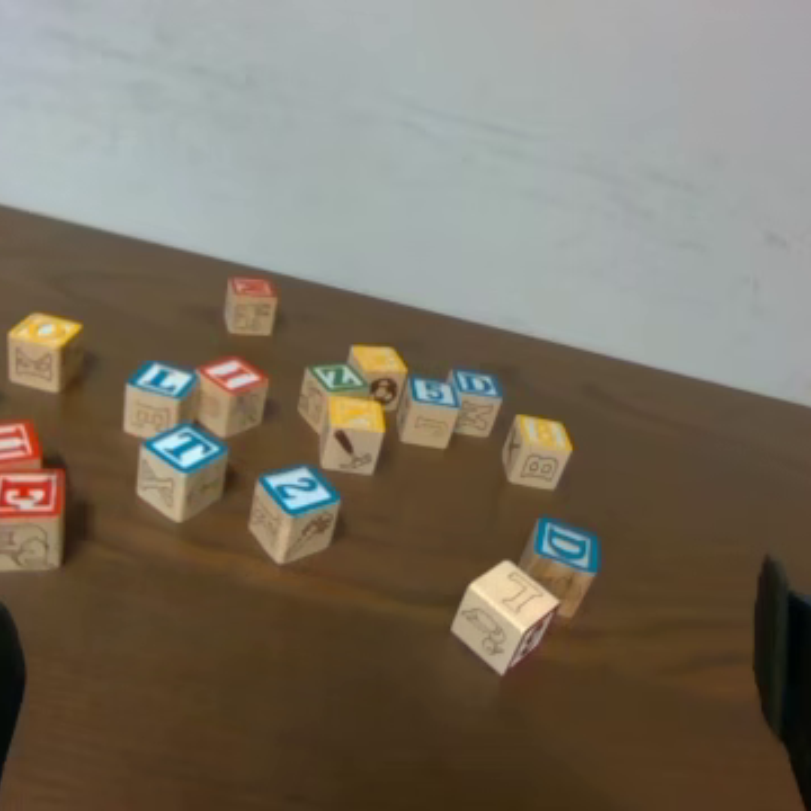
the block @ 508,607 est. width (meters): 0.039
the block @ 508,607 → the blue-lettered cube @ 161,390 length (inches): 8.1
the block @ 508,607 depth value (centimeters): 30.7
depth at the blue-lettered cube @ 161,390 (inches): 15.0
